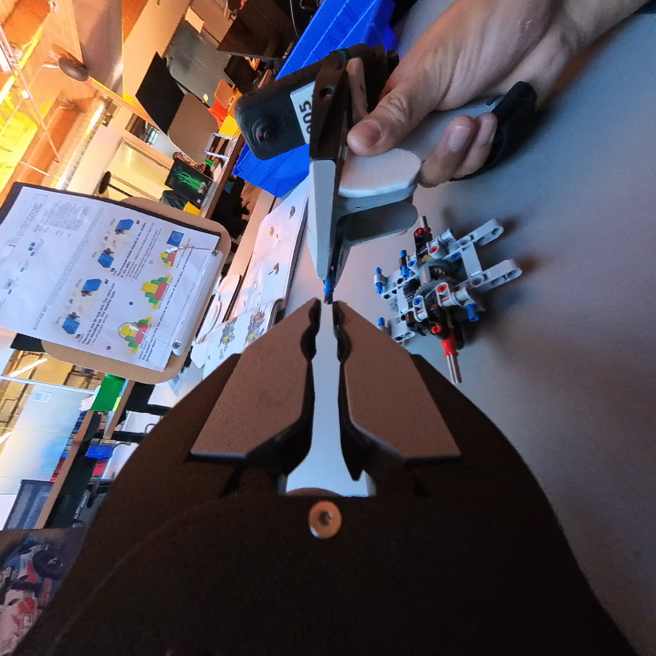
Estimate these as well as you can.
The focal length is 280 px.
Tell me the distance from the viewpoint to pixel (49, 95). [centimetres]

445 centimetres

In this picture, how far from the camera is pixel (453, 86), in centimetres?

15 centimetres

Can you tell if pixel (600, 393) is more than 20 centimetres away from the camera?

No

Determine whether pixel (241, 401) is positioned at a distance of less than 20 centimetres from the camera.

Yes

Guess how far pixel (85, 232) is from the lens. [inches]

21 inches

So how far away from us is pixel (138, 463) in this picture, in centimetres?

6 centimetres

